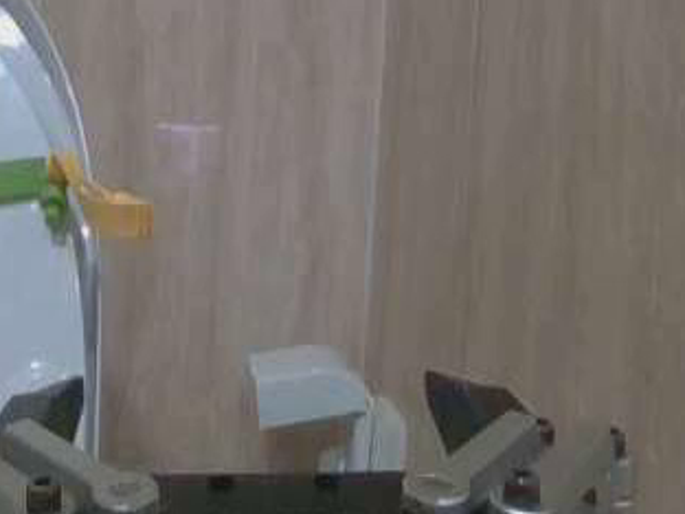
Operator: From the camera, how far is the spot at pixel <347, 420>?
Robot: Approximately 718 millimeters
Operator: Depth of the spot at pixel <631, 238> from the viewer?
Robot: Approximately 440 millimeters
Operator: The spot at pixel <297, 168> to the spot at pixel <71, 161>, how far?
Robot: Approximately 369 millimeters
Operator: Depth reading at the spot at pixel <266, 214>?
Robot: Approximately 805 millimeters
Operator: Is the distance from the camera to the spot at pixel <71, 161> smaller than the distance from the camera to the spot at pixel <297, 168>?
Robot: Yes
